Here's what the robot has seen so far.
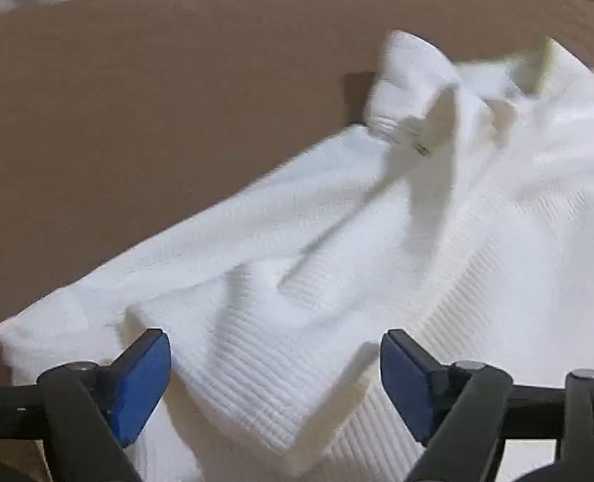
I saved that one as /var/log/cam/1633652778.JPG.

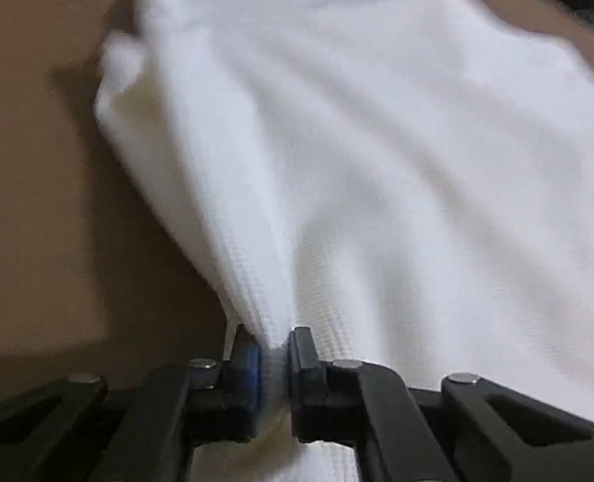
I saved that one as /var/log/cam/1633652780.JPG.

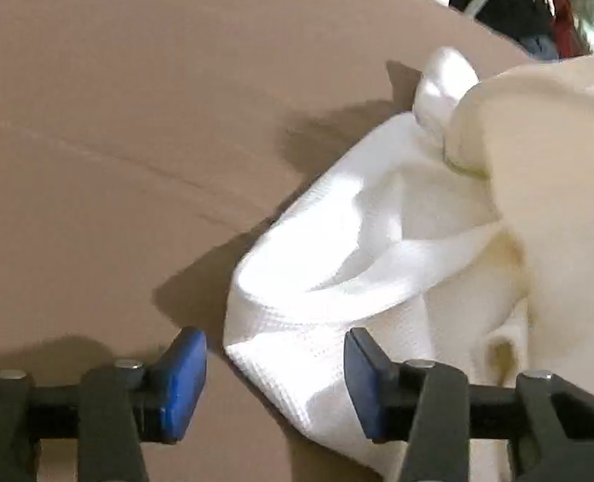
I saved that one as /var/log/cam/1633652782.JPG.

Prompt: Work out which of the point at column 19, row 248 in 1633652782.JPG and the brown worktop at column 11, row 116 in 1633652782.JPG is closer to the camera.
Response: The closer one is the point at column 19, row 248 in 1633652782.JPG.

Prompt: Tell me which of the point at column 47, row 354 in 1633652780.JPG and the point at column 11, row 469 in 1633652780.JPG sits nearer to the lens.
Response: That's the point at column 11, row 469 in 1633652780.JPG.

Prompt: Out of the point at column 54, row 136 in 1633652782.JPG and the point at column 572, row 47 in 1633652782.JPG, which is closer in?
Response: The point at column 54, row 136 in 1633652782.JPG is nearer.

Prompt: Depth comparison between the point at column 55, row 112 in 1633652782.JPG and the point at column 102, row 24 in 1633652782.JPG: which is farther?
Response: The point at column 102, row 24 in 1633652782.JPG is the more distant one.

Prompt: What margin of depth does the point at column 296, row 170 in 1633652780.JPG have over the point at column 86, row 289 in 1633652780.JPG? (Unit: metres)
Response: Looks like 0.04 m.

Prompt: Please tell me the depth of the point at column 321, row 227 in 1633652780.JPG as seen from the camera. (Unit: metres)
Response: About 0.20 m.

